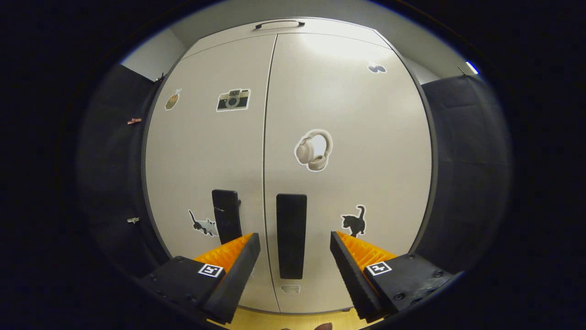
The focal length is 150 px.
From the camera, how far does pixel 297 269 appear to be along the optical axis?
0.519ft

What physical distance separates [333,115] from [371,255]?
173 millimetres

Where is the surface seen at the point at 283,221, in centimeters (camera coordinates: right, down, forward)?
(-1.2, 6.8, 15.5)

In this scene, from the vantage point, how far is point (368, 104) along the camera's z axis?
0.544 ft

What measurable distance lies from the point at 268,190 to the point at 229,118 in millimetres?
120

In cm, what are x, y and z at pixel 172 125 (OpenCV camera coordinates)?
(-20.9, -8.3, 17.7)

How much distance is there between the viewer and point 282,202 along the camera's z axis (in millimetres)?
154

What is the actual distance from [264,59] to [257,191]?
0.231m

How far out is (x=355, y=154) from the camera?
0.552 feet

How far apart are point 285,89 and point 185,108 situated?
17.0 centimetres

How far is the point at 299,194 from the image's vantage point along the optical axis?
0.562 ft

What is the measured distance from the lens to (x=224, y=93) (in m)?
0.173

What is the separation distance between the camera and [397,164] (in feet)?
0.546

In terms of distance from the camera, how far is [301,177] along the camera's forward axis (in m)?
0.171

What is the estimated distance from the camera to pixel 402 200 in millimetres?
168

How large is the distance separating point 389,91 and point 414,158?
12.3 cm

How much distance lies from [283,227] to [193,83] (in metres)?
0.304

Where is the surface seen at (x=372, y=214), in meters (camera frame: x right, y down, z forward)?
(0.107, 0.070, 0.170)
